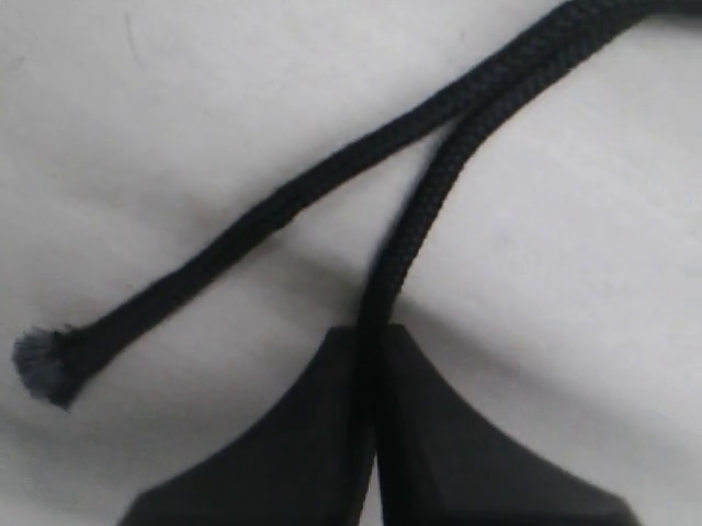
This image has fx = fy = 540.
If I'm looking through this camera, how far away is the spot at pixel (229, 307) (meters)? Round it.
0.12 m
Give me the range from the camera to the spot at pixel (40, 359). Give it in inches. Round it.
5 in
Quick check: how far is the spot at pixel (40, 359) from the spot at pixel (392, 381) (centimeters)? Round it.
8 cm
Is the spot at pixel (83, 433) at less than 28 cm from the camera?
yes
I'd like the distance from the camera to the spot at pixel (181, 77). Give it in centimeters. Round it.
11 cm
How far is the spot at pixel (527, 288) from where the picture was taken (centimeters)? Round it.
12 cm
